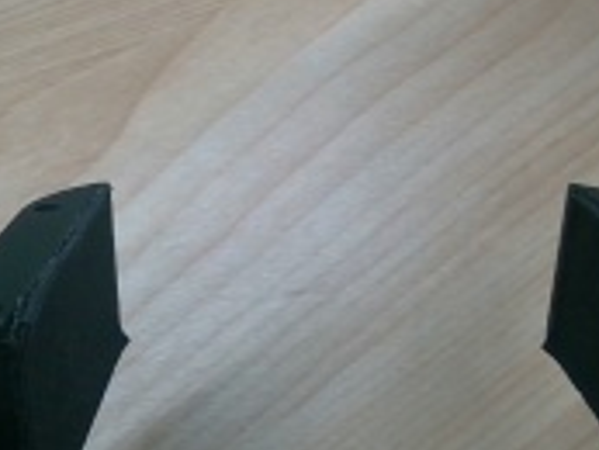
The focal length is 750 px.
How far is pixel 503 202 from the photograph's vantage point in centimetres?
14.6

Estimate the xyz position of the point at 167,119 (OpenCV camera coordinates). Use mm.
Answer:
(-27, -21, 153)

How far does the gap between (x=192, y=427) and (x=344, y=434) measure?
0.02m

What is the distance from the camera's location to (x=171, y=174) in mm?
144

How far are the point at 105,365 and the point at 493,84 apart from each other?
0.11 meters

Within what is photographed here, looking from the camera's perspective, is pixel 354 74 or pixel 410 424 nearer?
pixel 410 424

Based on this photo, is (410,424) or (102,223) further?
(410,424)

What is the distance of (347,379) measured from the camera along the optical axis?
4.80 inches

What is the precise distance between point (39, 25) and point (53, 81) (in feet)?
0.06

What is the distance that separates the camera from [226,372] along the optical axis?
4.77 inches

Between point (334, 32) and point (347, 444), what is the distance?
9.6 cm

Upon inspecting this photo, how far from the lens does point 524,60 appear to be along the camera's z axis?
0.560 ft

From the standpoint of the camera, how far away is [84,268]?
0.284 ft

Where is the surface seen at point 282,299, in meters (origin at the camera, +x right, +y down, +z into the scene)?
(-0.003, 0.013, 0.130)

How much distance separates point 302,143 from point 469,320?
4.8 centimetres

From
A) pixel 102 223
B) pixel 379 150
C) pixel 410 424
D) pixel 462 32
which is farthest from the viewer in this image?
pixel 462 32

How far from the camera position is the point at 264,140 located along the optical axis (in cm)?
15.1

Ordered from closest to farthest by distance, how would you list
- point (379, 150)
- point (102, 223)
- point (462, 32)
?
point (102, 223)
point (379, 150)
point (462, 32)

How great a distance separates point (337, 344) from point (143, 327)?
3.2cm

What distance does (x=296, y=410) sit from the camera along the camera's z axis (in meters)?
0.12

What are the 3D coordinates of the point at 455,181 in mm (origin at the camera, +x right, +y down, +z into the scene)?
(30, -8, 148)

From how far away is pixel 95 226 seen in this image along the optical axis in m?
0.09

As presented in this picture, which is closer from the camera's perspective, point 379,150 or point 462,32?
point 379,150
